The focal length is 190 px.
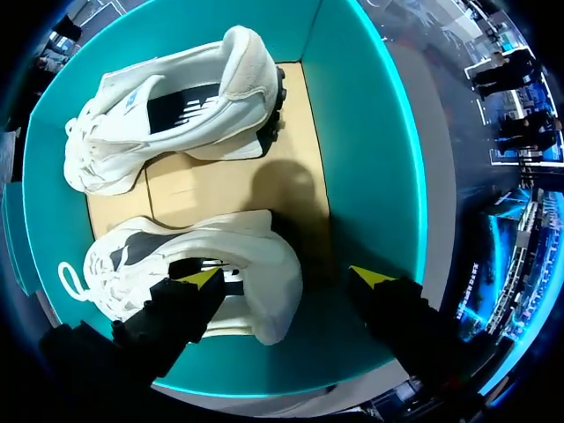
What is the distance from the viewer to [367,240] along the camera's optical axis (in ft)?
0.44

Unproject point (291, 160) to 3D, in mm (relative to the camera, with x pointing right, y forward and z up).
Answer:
(5, 199, 46)

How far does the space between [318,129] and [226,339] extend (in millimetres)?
236

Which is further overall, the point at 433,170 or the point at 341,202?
the point at 433,170

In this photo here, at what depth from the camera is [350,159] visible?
139 millimetres

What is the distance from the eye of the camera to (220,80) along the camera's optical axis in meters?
0.13

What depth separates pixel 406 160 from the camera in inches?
3.05

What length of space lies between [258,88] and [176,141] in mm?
61

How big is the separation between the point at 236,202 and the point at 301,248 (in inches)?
3.52

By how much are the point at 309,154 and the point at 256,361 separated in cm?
21.0

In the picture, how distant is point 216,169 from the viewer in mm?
190

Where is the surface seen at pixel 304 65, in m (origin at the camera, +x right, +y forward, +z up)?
(0.021, 0.177, 0.162)

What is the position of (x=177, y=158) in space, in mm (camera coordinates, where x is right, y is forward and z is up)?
(-124, 183, 51)

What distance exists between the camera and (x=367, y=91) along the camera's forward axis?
0.09 m

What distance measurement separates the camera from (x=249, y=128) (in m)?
0.14

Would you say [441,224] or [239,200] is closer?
[239,200]

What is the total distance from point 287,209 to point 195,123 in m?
0.13

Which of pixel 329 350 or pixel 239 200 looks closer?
pixel 329 350

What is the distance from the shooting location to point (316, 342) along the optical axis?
0.412ft

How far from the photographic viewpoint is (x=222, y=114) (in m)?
0.10

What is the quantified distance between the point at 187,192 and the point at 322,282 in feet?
0.64

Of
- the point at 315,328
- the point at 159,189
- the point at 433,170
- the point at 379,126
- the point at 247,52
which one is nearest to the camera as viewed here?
the point at 247,52

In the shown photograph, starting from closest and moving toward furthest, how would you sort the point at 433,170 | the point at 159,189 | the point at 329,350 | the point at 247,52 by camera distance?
1. the point at 247,52
2. the point at 329,350
3. the point at 159,189
4. the point at 433,170
